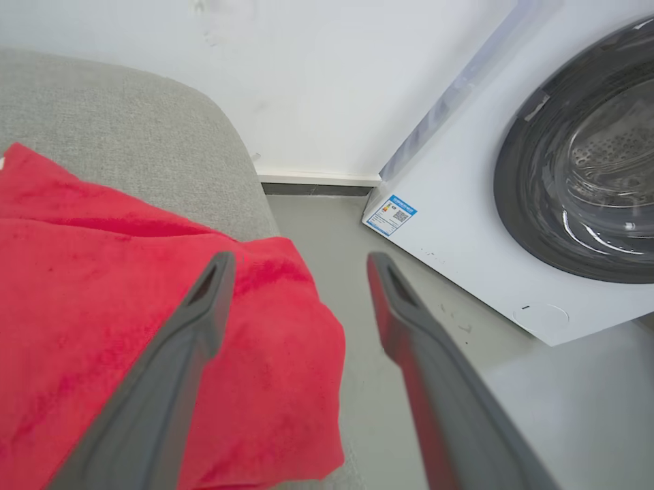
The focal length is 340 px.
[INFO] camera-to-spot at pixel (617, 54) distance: 49.9 cm
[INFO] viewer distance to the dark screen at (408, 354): No dark screen visible
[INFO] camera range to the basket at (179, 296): Basket not visible
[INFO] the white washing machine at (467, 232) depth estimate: 80.5 cm
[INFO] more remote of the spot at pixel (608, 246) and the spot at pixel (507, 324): The spot at pixel (507, 324)
